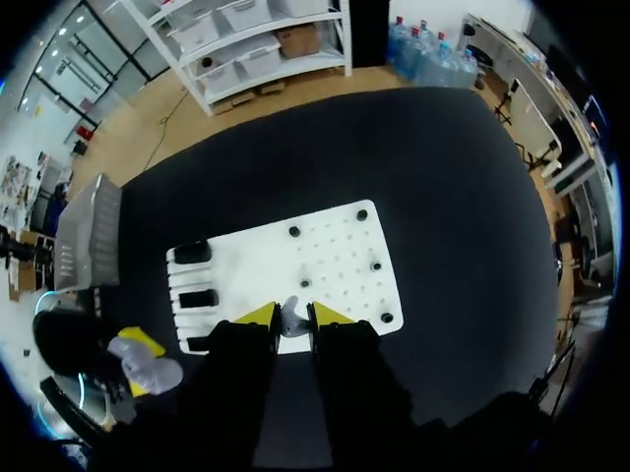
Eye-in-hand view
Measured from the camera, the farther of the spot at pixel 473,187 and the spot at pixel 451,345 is the spot at pixel 473,187.
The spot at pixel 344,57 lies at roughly 114 centimeters from the camera.
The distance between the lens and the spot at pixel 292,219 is 25 centimeters.
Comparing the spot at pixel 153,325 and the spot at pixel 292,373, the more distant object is the spot at pixel 153,325.
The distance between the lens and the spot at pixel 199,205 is 28 centimeters.
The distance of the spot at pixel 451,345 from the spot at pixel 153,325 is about 44 centimeters.
